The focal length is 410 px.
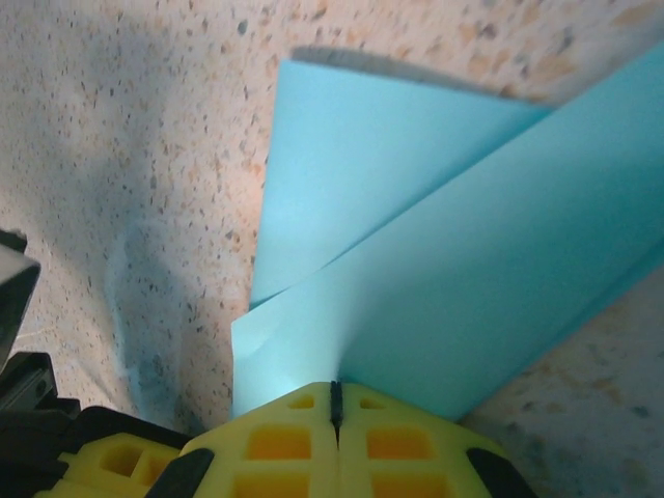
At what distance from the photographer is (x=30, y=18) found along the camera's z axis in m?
0.179

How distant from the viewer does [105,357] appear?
0.195 meters

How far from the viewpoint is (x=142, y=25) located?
0.123 meters

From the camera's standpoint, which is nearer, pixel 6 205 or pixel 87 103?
pixel 87 103

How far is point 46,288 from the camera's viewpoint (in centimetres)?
24.0

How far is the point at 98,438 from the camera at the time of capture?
0.122 m

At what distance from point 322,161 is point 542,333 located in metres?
0.053

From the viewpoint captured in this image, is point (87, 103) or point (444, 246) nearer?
point (444, 246)

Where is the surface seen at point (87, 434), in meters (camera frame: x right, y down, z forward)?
(-0.074, 0.055, 0.122)

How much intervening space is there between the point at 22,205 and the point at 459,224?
0.271 m

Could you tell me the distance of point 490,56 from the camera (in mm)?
62

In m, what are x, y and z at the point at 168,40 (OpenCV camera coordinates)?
(-0.047, -0.061, 0.115)

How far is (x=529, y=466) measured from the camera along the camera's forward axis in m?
0.069

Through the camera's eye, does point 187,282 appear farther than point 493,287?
Yes

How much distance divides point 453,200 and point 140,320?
0.455ft

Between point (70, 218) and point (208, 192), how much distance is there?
0.389 ft

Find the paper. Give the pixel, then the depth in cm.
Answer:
(415,270), 7.5 cm

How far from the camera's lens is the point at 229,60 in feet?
0.328
